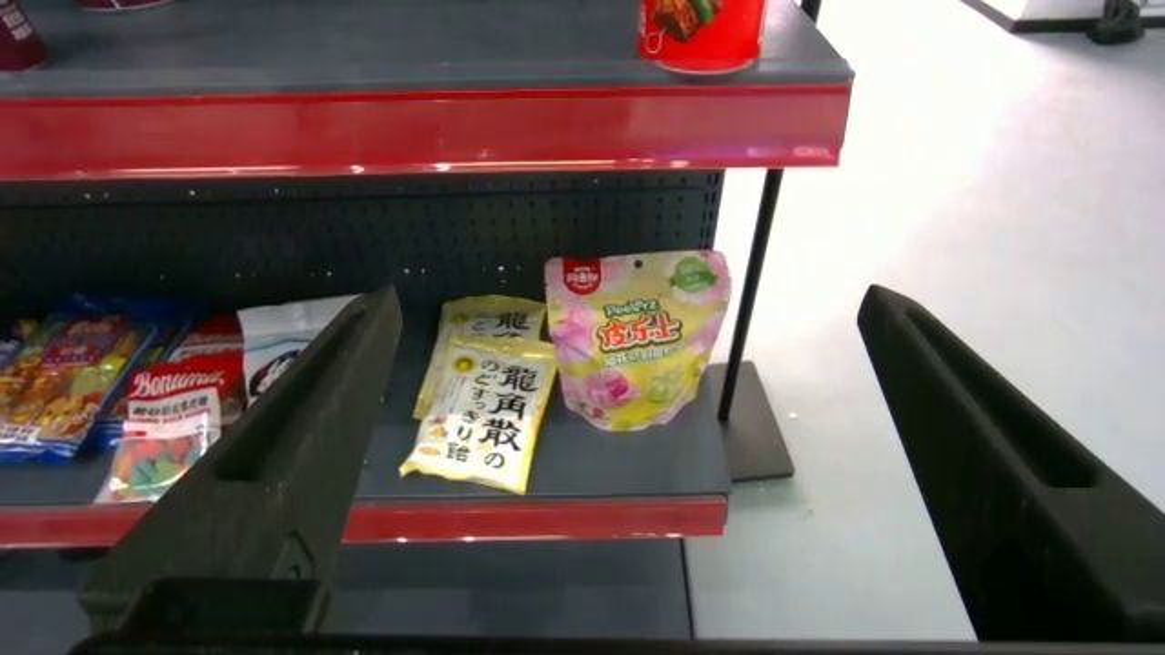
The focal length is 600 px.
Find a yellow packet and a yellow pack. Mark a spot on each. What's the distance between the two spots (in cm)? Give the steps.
Yellow packet: at (483, 421), depth ≈ 64.3 cm
Yellow pack: at (638, 306), depth ≈ 56.6 cm
Gap across the image ≈ 20.0 cm
Depth gap = 64.3 − 56.6 = 7.7 cm
Total distance = √(gap across the image² + depth gap²) = √(20.0² + 7.7²) = 21.4 cm
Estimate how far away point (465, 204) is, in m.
0.715
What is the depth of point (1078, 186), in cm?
181.0
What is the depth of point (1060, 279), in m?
1.576
